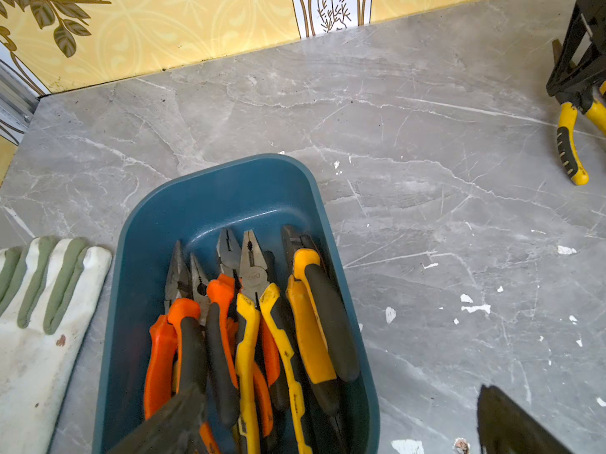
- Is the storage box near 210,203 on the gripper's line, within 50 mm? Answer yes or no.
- No
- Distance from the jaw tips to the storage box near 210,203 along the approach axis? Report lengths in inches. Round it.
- 8 in
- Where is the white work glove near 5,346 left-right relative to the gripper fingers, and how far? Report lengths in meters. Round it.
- 0.30 m to the left
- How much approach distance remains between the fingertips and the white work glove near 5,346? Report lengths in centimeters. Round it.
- 12 cm
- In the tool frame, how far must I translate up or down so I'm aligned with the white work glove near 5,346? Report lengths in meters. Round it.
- 0.11 m down
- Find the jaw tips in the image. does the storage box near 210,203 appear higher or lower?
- Higher
